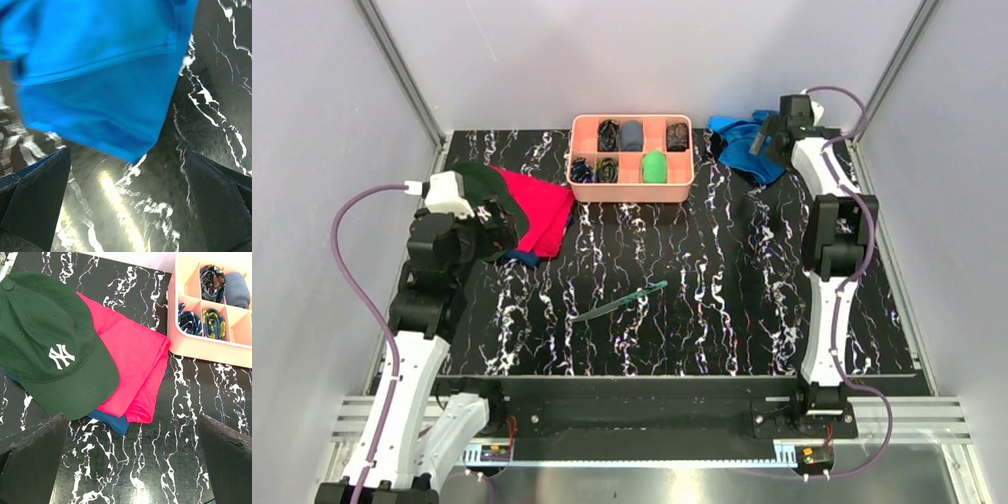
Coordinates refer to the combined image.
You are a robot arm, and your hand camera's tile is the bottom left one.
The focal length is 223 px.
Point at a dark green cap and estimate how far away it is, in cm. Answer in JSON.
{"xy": [44, 343], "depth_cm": 33.5}
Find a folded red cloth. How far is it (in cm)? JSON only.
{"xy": [130, 366], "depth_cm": 42.0}
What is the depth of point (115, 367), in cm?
41.1
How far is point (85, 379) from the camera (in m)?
0.371
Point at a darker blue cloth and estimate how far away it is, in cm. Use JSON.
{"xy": [110, 422], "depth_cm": 38.1}
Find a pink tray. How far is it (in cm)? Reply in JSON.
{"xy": [227, 354], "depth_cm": 46.5}
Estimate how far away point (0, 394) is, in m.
0.385
